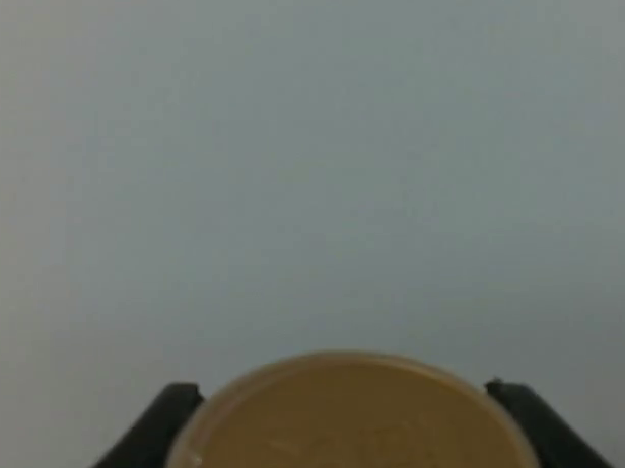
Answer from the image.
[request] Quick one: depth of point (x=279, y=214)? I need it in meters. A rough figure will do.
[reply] about 0.23 m
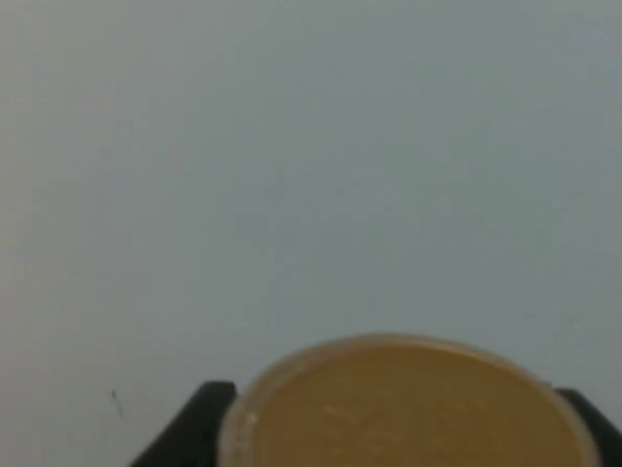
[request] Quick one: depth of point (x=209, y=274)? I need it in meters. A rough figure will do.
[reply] about 0.35 m
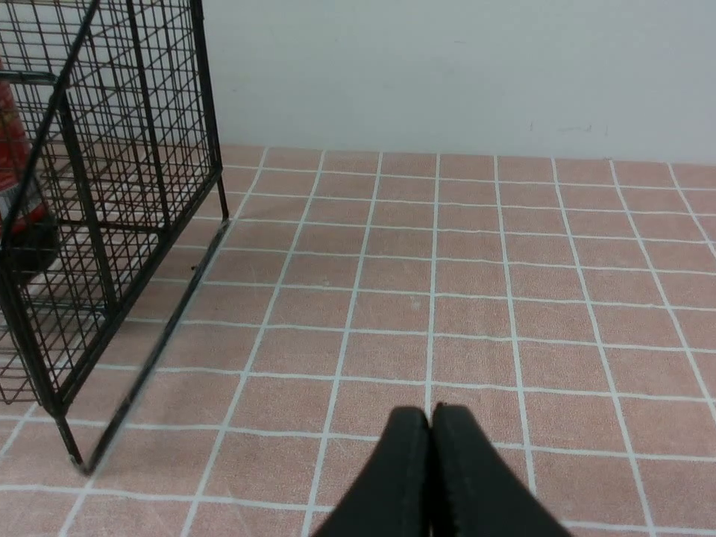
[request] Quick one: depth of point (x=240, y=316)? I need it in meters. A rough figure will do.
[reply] about 0.42 m
